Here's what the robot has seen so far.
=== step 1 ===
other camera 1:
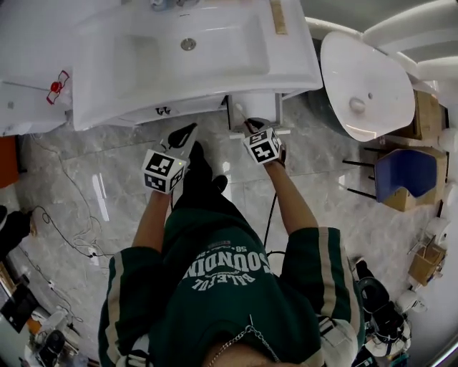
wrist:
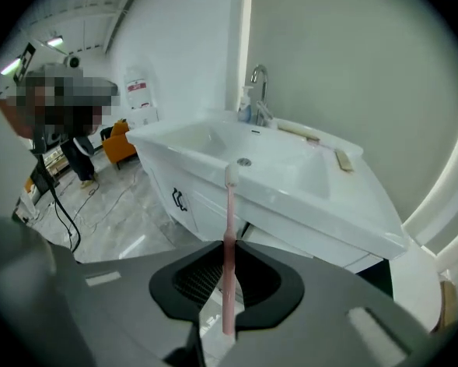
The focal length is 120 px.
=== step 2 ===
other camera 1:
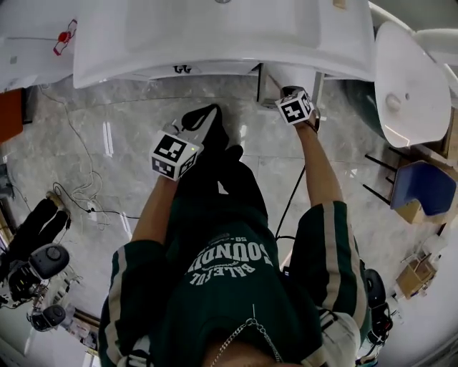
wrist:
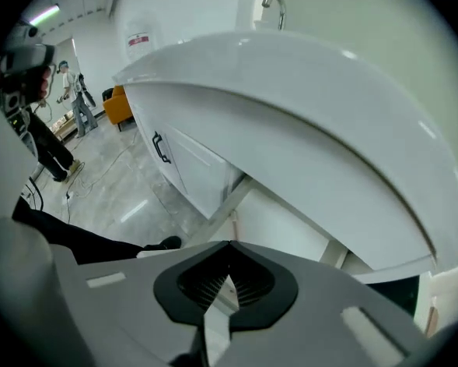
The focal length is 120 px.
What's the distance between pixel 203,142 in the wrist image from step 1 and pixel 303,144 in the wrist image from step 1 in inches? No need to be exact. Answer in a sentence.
The actual distance between pixel 203,142 in the wrist image from step 1 and pixel 303,144 in the wrist image from step 1 is close to 19 inches.

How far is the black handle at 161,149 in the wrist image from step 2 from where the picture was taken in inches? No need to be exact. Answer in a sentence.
The black handle at 161,149 in the wrist image from step 2 sits 16 inches from the camera.

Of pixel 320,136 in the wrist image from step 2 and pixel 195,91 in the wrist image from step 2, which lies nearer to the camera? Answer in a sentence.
Pixel 320,136 in the wrist image from step 2 and pixel 195,91 in the wrist image from step 2 differ in depth, and the closer of them is pixel 320,136 in the wrist image from step 2.

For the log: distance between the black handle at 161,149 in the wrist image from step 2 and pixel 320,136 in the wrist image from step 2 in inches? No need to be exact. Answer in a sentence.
The straight-line distance between the black handle at 161,149 in the wrist image from step 2 and pixel 320,136 in the wrist image from step 2 is 18 inches.

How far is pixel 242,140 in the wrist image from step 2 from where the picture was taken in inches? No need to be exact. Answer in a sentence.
Pixel 242,140 in the wrist image from step 2 appears at a camera distance of 5 inches.

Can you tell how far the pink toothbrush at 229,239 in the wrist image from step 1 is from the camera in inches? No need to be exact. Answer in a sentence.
The pink toothbrush at 229,239 in the wrist image from step 1 appears at a camera distance of 4 inches.

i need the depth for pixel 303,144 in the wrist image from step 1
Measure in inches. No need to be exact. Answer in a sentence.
Pixel 303,144 in the wrist image from step 1 is at a depth of 17 inches.

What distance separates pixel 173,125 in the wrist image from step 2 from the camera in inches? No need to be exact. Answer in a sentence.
The picture puts pixel 173,125 in the wrist image from step 2 at a depth of 9 inches.

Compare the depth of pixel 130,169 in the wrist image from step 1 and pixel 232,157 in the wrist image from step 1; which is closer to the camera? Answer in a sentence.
For pixel 130,169 in the wrist image from step 1 versus pixel 232,157 in the wrist image from step 1, closer to the camera is pixel 232,157 in the wrist image from step 1.

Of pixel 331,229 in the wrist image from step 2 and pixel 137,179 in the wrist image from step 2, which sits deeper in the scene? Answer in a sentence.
Depth comparison of pixel 331,229 in the wrist image from step 2 and pixel 137,179 in the wrist image from step 2: the farther is pixel 137,179 in the wrist image from step 2.

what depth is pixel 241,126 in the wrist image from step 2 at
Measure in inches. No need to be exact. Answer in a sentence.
The camera's distance to pixel 241,126 in the wrist image from step 2 comes out to 5 inches.

